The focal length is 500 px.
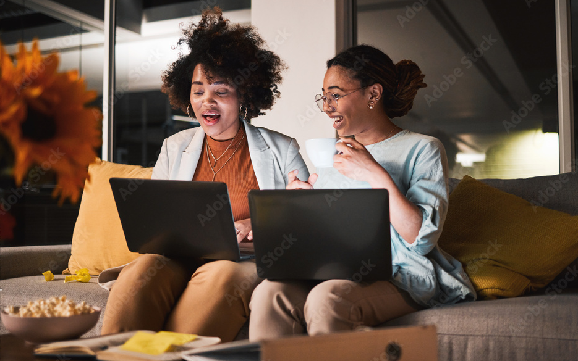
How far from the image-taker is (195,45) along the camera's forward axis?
84.8 inches

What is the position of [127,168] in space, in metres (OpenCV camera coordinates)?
(-0.76, -0.06, 2.36)

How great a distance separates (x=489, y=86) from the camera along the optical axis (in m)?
2.78

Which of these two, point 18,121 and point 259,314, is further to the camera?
point 259,314

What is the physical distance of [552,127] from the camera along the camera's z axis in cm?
269

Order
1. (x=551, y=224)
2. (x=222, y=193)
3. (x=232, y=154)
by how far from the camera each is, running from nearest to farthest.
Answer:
1. (x=222, y=193)
2. (x=551, y=224)
3. (x=232, y=154)

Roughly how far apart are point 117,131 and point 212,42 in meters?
1.72

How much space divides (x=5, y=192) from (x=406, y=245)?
3342 mm

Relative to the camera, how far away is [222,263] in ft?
4.96

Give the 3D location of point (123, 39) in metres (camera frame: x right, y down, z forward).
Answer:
(-1.19, -1.01, 3.62)

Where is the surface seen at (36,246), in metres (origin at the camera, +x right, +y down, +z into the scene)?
(-1.18, 0.31, 2.37)

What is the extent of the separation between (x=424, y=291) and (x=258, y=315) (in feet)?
1.60

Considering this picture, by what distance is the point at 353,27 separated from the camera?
3070mm

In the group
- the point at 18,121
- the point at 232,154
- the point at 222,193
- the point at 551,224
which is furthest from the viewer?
the point at 232,154

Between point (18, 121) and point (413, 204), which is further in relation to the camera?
point (413, 204)

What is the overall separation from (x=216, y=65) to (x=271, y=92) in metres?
0.35

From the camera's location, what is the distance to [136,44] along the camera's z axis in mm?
3610

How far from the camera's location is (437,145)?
61.0 inches

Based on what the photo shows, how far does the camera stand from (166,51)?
11.7ft

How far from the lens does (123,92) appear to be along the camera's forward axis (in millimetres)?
3607

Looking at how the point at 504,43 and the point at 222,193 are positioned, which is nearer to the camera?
the point at 222,193

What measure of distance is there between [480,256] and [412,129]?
1.38 metres

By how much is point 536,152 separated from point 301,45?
140 centimetres
